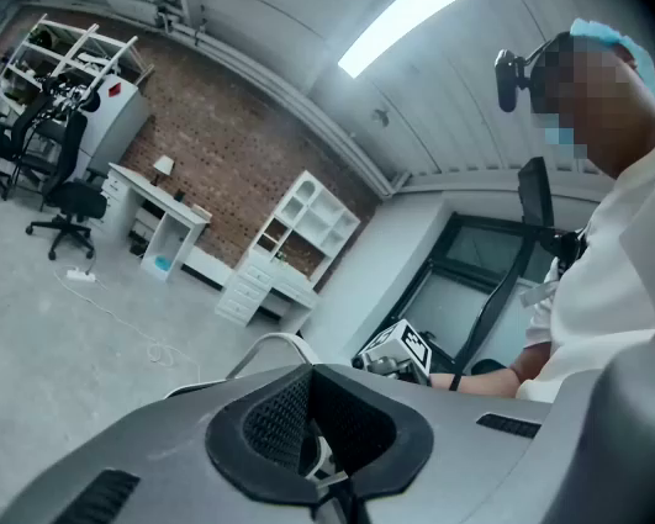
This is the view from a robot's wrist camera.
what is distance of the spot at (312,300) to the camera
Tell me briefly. 2.12 m or so.
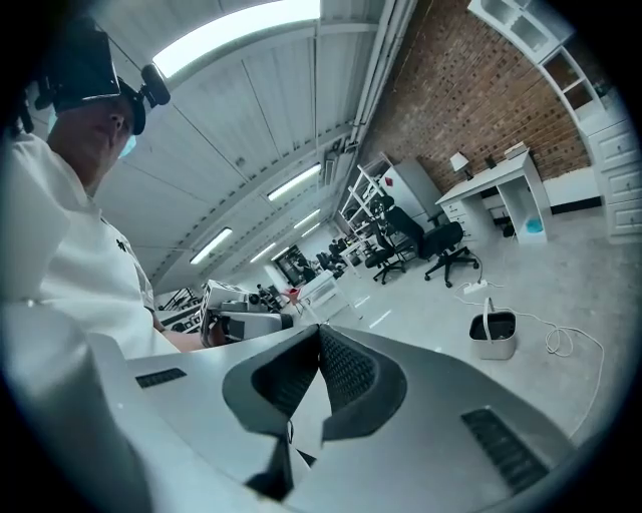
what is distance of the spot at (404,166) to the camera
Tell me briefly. 1.90 m or so.
